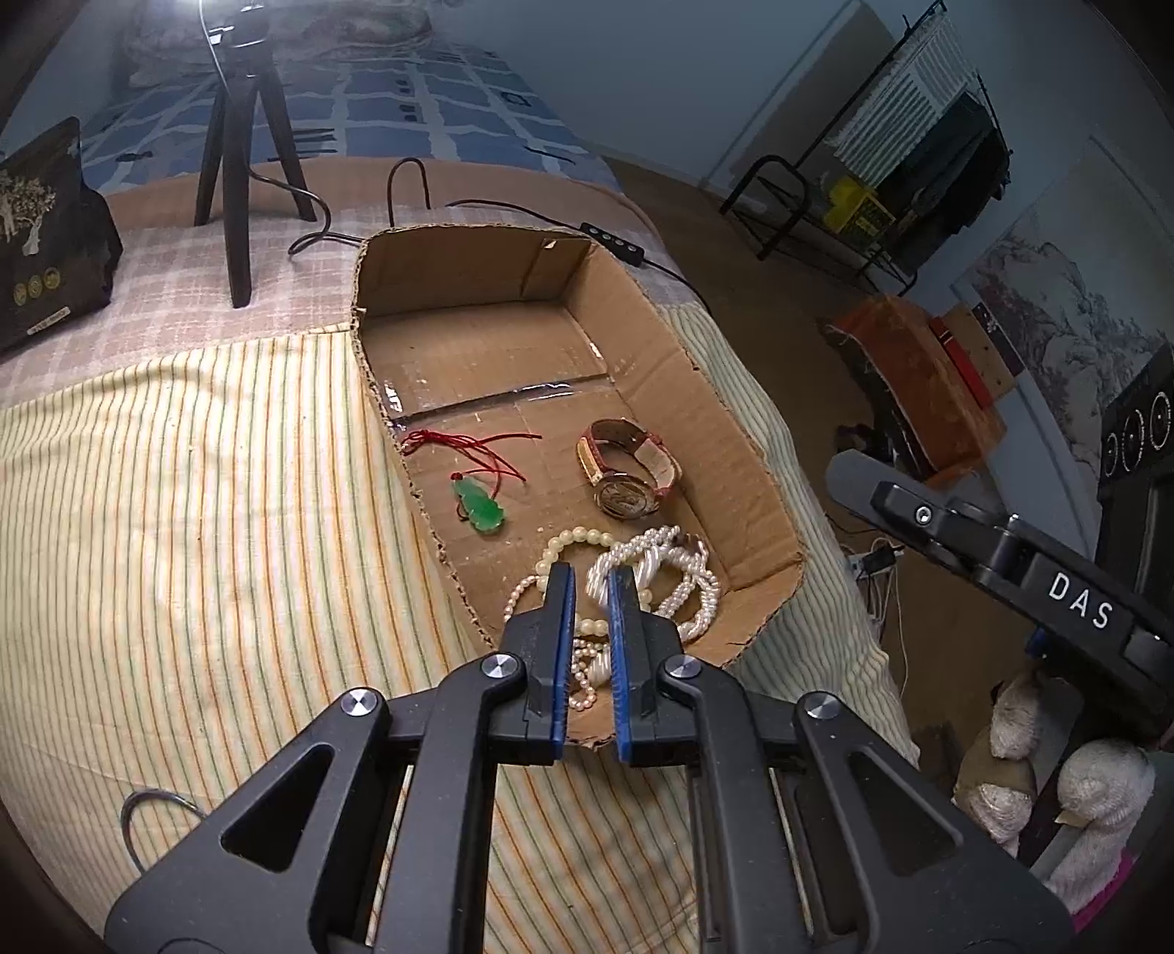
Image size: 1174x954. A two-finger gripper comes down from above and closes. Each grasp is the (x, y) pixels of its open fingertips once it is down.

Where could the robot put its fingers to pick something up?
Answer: [[569, 425], [671, 514]]

